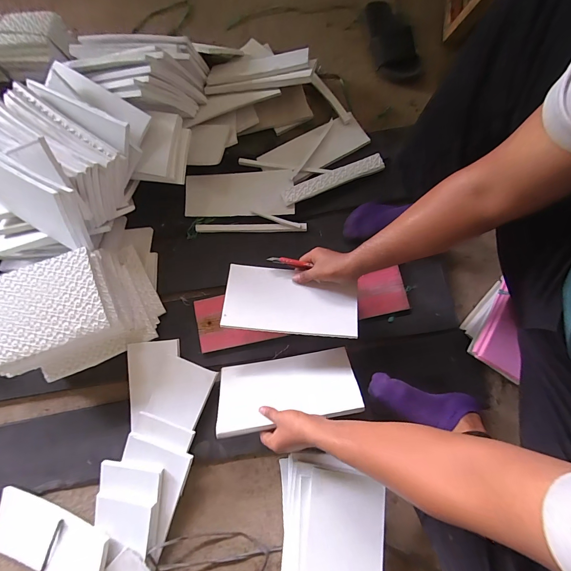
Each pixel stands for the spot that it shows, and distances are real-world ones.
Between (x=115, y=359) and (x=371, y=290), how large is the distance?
0.627 metres

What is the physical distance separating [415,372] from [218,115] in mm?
781

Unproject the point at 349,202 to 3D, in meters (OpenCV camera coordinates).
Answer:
(0.160, -0.205, 0.758)

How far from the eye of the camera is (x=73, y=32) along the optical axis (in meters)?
0.859

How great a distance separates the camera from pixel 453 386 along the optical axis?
0.651 meters

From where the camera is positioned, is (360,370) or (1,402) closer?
(360,370)

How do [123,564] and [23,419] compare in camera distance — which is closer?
[123,564]

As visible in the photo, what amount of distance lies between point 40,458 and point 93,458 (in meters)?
0.123

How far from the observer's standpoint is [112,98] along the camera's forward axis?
2.169 feet

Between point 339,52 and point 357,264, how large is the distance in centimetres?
63.1

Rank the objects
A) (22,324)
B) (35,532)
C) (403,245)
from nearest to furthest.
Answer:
(403,245)
(22,324)
(35,532)

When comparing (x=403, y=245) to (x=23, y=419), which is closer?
(x=403, y=245)

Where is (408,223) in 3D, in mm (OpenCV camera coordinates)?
(199, -99, 489)

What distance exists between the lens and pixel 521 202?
36.8cm

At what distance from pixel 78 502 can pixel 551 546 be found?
0.848 m

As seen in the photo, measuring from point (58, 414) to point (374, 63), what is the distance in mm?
1182

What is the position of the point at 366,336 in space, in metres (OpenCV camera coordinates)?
(0.185, 0.117, 0.701)

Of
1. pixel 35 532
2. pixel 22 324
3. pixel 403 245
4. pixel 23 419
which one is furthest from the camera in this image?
pixel 23 419

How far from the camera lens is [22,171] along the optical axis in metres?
0.577

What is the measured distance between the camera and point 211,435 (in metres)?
0.684

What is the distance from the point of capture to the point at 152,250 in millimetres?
783

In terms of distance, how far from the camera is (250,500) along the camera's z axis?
66.8cm

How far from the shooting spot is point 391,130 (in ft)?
2.568
